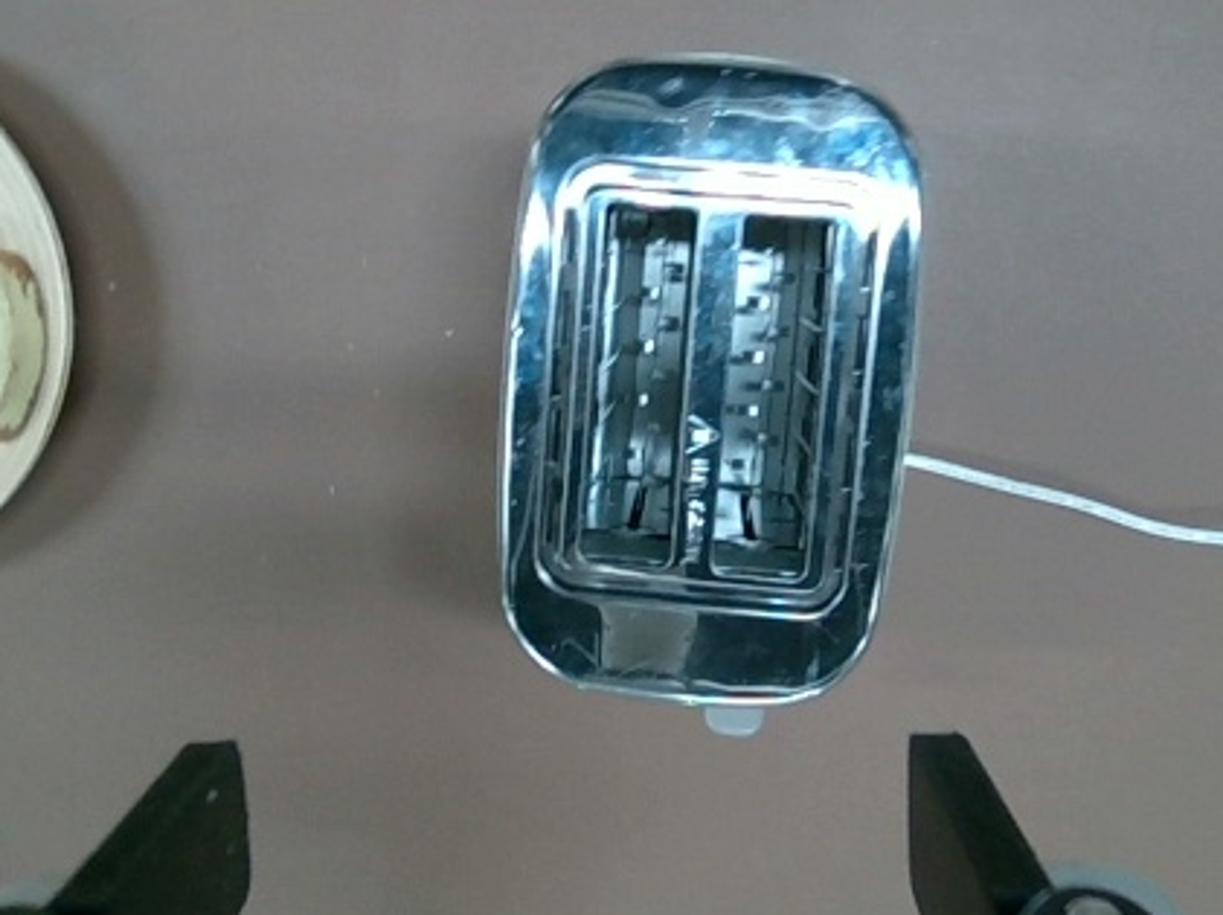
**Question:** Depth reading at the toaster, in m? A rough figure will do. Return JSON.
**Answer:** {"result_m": 0.43}

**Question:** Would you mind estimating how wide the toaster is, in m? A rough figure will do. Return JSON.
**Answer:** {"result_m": 0.15}

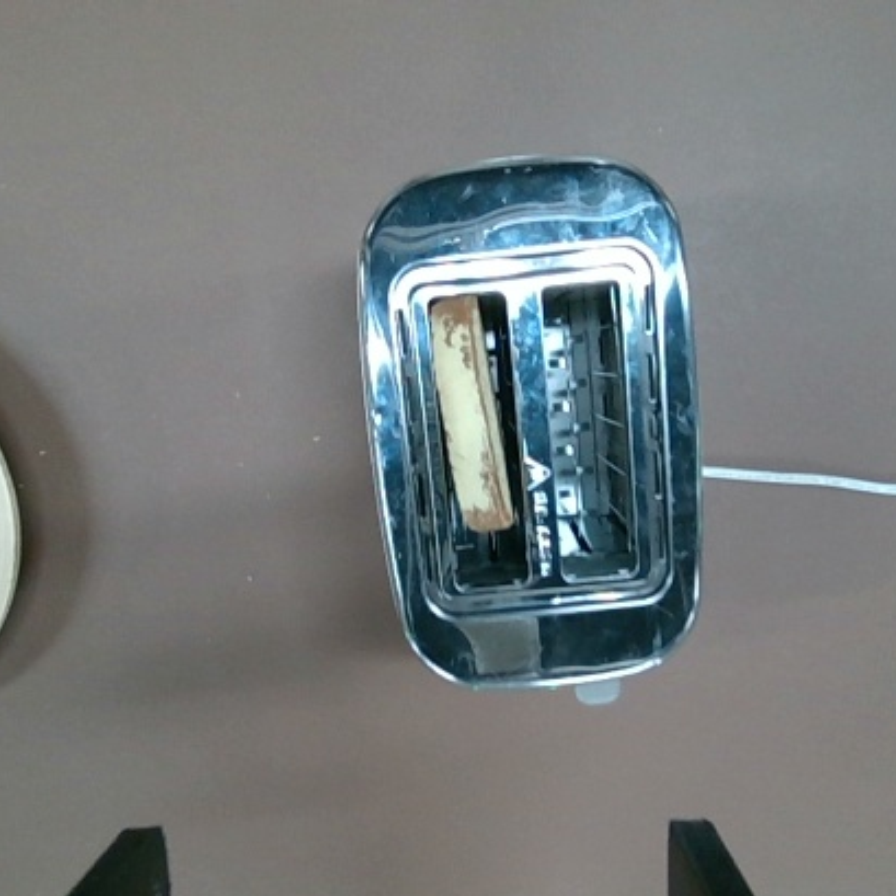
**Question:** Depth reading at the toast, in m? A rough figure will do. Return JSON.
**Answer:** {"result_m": 0.35}

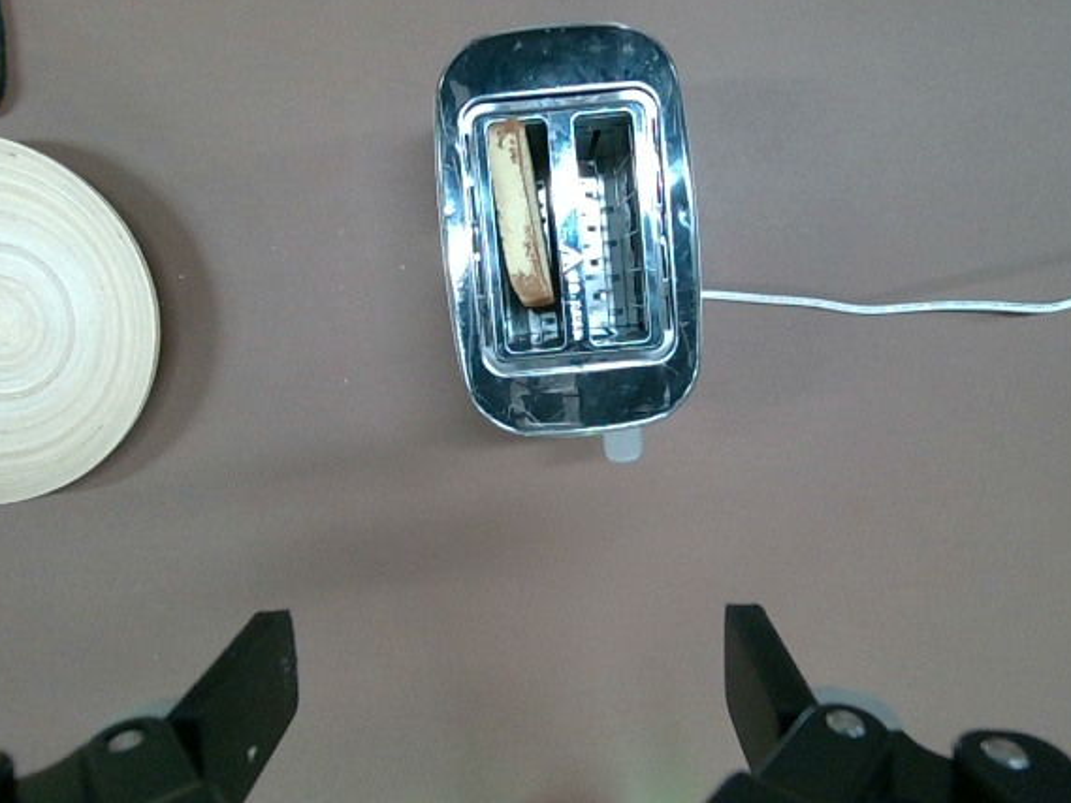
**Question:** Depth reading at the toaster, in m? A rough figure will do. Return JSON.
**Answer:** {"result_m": 0.44}

